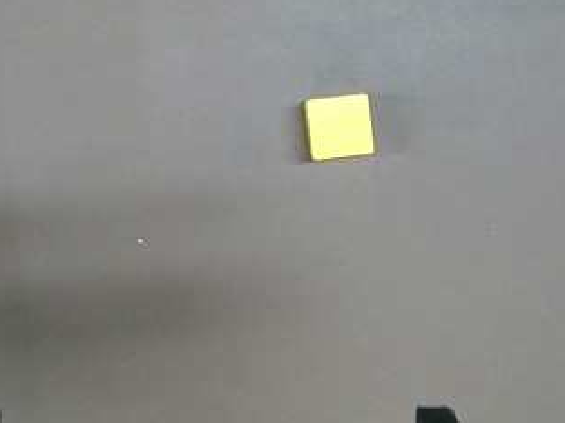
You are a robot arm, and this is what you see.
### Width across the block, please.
57 millimetres

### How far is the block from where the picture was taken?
574 millimetres

